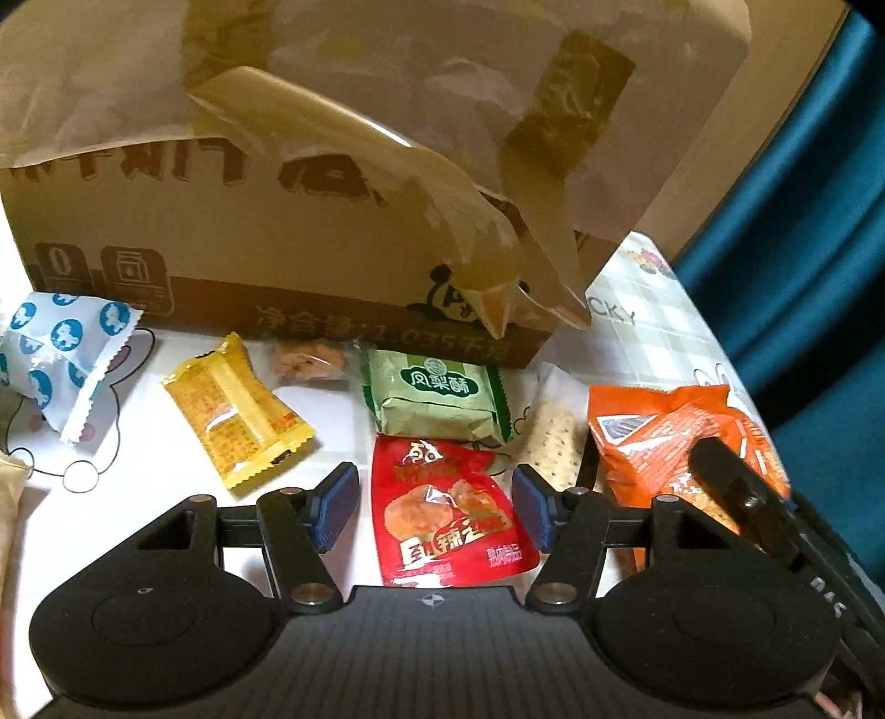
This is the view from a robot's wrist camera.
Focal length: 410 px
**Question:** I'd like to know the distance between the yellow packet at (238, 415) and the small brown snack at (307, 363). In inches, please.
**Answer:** About 1.6 in, straight-line.

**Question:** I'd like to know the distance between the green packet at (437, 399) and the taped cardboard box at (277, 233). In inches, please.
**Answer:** About 3.7 in, straight-line.

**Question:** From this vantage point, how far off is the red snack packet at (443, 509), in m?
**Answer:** The red snack packet at (443, 509) sits about 0.158 m away.

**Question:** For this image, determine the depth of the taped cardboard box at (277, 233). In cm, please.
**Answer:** Looks like 13.0 cm.

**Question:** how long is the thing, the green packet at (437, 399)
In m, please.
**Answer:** About 0.068 m.

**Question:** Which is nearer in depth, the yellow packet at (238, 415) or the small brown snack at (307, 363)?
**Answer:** The yellow packet, I think.

